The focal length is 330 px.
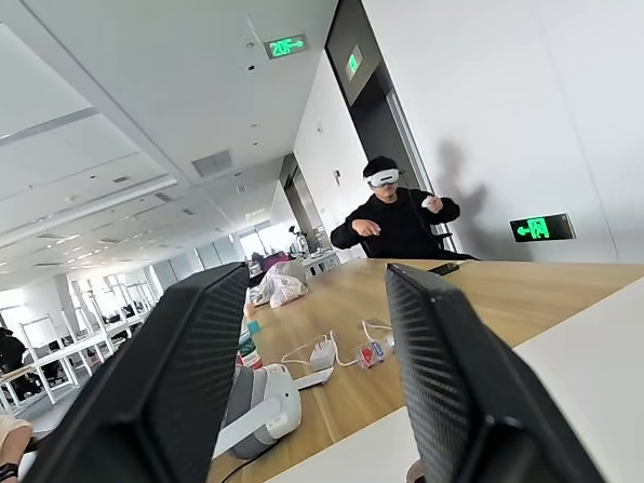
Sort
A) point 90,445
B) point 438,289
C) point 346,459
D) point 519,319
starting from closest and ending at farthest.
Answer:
point 90,445 → point 438,289 → point 346,459 → point 519,319

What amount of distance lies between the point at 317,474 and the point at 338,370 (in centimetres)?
25.1

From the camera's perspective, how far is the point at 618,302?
0.480 meters

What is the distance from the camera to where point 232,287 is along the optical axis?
0.289ft

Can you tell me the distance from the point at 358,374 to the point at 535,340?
0.283 m

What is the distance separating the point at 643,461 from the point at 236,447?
1.375 ft

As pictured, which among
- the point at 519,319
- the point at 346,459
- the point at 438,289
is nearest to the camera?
the point at 438,289

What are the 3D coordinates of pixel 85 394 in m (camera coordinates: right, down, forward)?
(-0.039, 0.026, 0.054)

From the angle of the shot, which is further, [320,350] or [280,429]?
[320,350]

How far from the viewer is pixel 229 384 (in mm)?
84

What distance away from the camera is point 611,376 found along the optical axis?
1.138 feet

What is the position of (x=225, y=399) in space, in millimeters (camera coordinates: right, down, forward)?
(-24, 40, 82)

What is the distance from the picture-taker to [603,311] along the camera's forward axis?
47.0cm

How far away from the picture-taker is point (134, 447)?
5.2 centimetres

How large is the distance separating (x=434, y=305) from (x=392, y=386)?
48.7 centimetres

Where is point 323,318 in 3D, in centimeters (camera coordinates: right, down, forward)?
(0.5, 24.1, 101.5)

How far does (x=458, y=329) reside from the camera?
2.44 inches

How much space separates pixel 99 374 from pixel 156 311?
0.047 feet

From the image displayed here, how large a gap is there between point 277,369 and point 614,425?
1.361 ft

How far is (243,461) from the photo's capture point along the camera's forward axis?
0.452 meters

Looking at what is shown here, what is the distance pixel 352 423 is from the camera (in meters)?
0.445

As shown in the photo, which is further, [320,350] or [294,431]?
[320,350]
